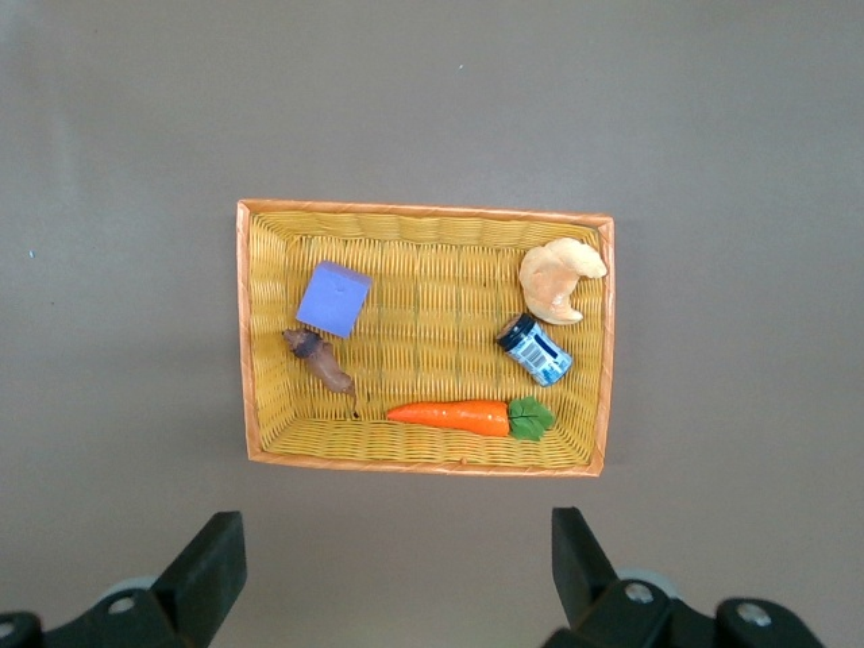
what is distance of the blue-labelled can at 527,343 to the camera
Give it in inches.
From where the picture was taken, the blue-labelled can at 527,343 is about 22 in away.
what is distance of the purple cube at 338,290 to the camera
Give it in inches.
From where the picture was taken, the purple cube at 338,290 is about 21 in away.
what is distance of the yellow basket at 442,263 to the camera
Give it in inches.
From where the picture was taken, the yellow basket at 442,263 is about 24 in away.
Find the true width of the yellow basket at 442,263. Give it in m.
For the yellow basket at 442,263, the width is 0.39 m.
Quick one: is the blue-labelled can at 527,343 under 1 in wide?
no
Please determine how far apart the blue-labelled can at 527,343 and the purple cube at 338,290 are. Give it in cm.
Taking depth into account, the blue-labelled can at 527,343 and the purple cube at 338,290 are 21 cm apart.
